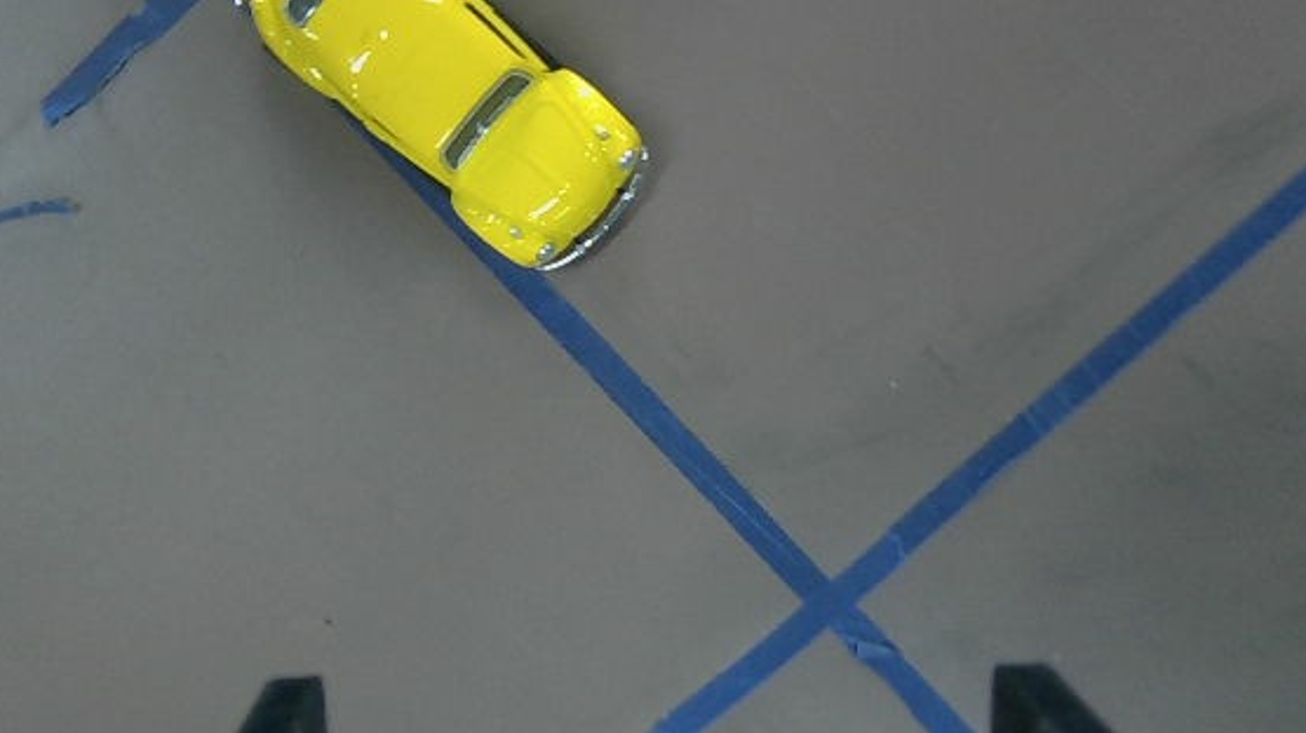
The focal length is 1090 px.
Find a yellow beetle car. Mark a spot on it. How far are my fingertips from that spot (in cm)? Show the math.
Where the fingertips would meet: at (651, 694), depth: about 16.0 cm
Yellow beetle car: at (355, 1), depth: about 25.7 cm
Forward = object depth - fingertip depth = 25.7 - 16.0 = 9.7 cm
Right of the fingertips: about -6.2 cm
Down from the fingertips: about -12.8 cm
Total distance = sqrt(forward^2 + right^2 + down^2) = sqrt(9.7^2 + (-6.2)^2 + (-12.8)^2) = 17.2 cm
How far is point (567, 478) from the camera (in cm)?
31.0
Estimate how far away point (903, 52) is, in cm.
29.1
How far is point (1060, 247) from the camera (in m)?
0.299
